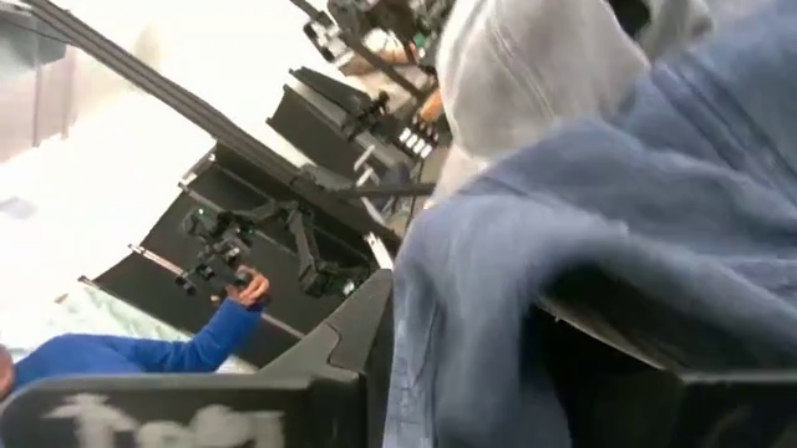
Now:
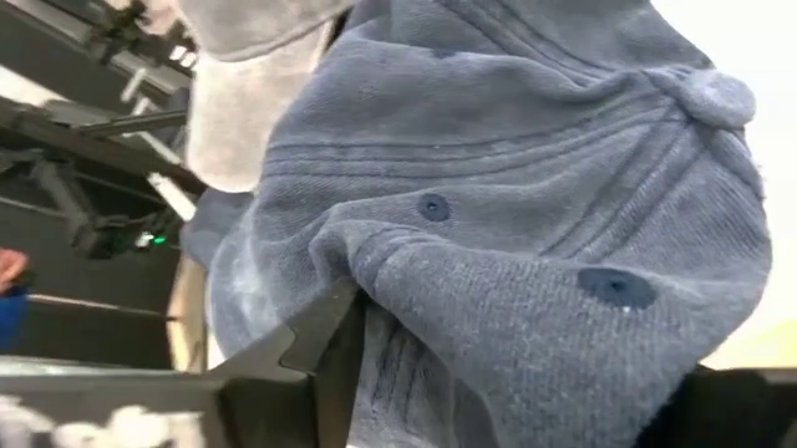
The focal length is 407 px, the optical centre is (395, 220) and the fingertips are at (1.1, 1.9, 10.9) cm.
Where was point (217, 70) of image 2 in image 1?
[465, 160]
